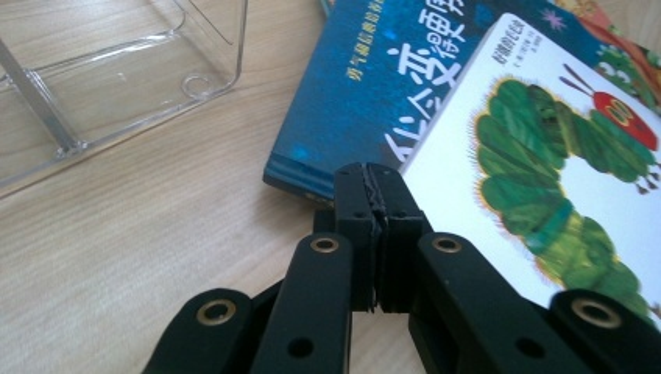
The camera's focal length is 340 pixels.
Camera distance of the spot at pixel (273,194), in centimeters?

16

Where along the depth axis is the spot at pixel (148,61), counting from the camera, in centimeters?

17

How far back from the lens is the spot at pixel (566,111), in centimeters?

17

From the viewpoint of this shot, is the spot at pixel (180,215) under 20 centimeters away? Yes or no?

Yes.

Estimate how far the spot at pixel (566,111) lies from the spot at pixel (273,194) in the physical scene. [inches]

6

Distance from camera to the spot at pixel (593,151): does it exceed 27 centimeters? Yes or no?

No.

